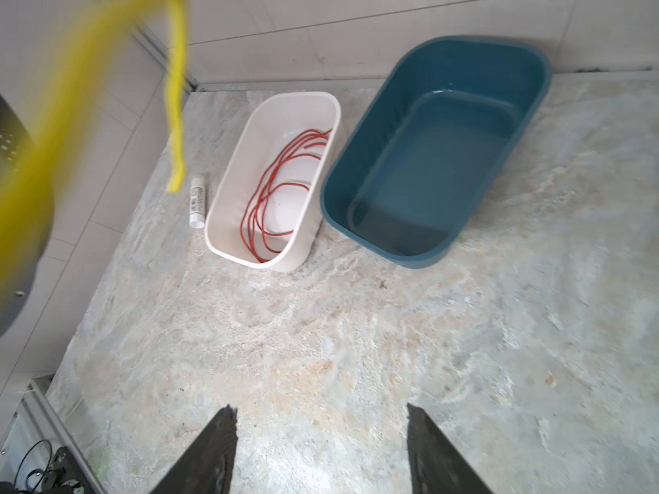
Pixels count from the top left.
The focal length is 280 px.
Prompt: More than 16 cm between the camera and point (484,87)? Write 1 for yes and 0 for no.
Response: 1

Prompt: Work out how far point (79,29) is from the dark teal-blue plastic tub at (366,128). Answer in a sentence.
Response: The dark teal-blue plastic tub at (366,128) lies at a distance from point (79,29) of about 61 cm.

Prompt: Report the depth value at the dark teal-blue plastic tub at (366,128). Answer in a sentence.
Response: From the lens, the dark teal-blue plastic tub at (366,128) is about 36 cm away.

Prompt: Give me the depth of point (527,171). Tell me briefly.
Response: Measured from the camera, point (527,171) is 32 cm away.

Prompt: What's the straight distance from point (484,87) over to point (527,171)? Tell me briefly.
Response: The estimated distance from point (527,171) to point (484,87) is 11 cm.

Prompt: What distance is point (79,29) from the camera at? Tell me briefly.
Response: Point (79,29) sits 54 cm from the camera.

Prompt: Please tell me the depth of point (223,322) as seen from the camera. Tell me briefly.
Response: Looking through the camera, point (223,322) is about 42 cm away.

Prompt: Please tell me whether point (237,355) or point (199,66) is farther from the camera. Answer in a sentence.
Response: Of point (237,355) and point (199,66), the more distant from the viewpoint is point (199,66).

